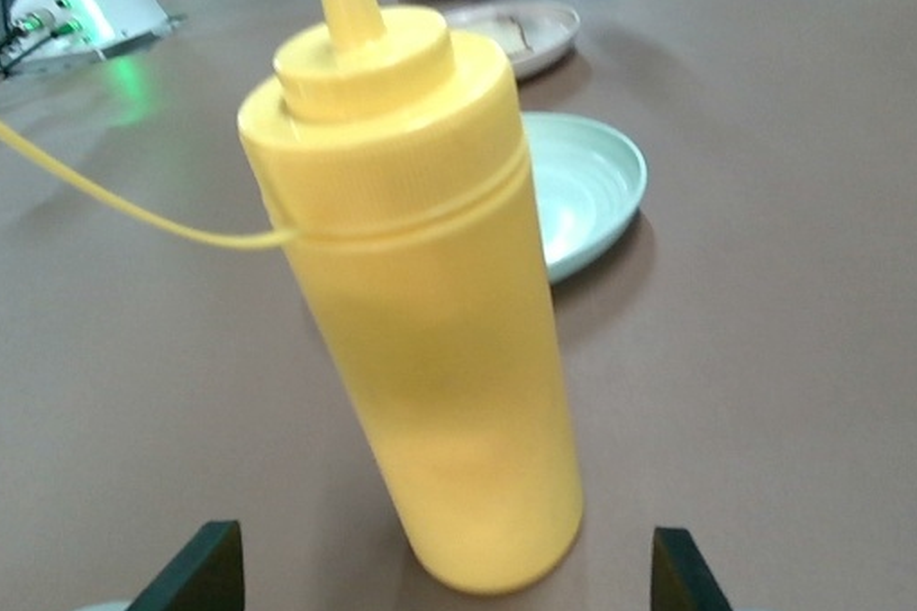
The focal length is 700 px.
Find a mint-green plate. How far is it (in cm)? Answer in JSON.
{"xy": [590, 170], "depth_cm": 42.8}
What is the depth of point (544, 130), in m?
0.465
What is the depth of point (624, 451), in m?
0.263
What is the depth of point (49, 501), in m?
0.295
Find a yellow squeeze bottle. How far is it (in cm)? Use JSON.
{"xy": [384, 143], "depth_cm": 12.4}
